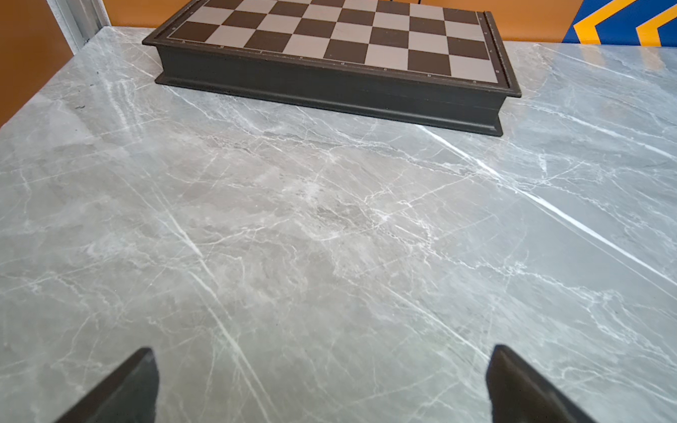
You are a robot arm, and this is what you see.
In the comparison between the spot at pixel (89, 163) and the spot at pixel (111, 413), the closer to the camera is the spot at pixel (111, 413).
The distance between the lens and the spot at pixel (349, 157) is 257 millimetres.
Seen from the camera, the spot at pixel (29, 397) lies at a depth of 153 millimetres.
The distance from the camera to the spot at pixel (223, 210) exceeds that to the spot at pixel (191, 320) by 42 millimetres.
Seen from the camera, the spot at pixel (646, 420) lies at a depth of 167 millimetres.
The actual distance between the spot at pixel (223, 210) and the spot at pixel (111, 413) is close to 151 millimetres.
